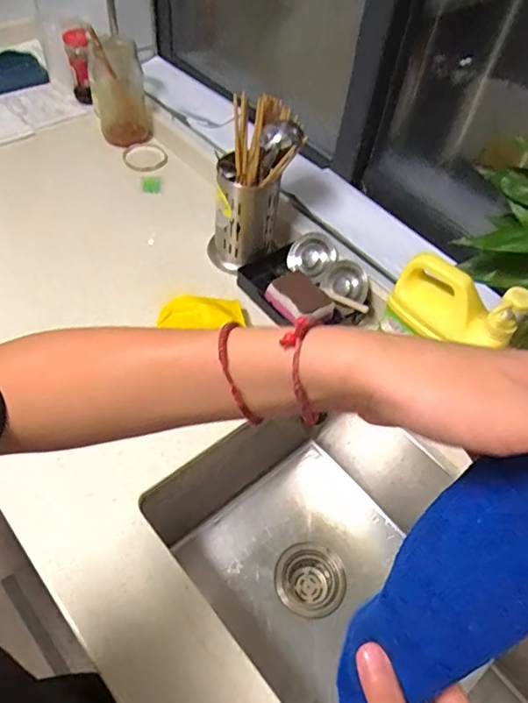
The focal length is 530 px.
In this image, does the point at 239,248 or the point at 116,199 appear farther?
the point at 116,199

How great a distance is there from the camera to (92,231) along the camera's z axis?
1.214m

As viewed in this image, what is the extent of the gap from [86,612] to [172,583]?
9.4cm

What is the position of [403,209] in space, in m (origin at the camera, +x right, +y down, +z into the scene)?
(0.302, -0.308, 1.143)

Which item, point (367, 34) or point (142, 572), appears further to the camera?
point (367, 34)

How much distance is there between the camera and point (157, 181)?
104.0 centimetres

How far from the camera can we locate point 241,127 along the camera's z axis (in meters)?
0.823

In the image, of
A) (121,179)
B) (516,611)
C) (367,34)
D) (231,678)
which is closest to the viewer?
(516,611)

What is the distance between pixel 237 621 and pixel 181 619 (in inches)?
8.96

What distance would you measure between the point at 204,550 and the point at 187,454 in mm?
213

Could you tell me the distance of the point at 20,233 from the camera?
121.8 cm

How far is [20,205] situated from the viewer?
1.158m

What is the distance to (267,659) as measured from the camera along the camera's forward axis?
0.745 m

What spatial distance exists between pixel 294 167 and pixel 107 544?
2.178ft

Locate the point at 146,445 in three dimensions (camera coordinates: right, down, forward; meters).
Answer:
(-0.151, 0.122, 0.677)

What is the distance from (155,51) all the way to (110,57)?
0.712 feet

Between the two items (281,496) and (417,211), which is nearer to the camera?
(281,496)

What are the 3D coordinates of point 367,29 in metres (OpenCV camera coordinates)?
(0.152, -0.472, 0.769)

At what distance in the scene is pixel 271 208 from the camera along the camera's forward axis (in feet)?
2.720

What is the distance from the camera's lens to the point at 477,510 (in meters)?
0.250

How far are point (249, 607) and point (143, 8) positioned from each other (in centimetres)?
121.9

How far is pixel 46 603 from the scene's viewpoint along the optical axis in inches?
50.76

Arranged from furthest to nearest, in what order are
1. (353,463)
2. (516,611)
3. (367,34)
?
(353,463), (367,34), (516,611)
